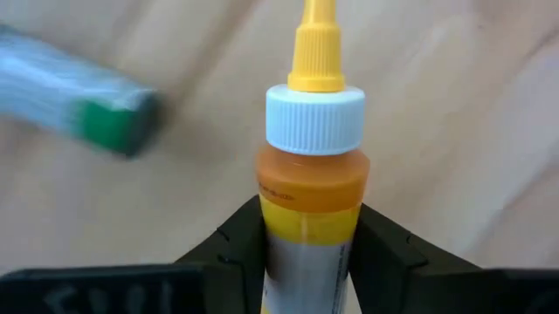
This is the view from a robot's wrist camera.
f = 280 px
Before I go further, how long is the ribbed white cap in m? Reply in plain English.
0.026 meters, roughly.
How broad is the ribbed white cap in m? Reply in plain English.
That'd be about 0.016 meters.
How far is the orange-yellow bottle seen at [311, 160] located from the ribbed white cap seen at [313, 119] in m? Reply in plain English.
~0.012 meters
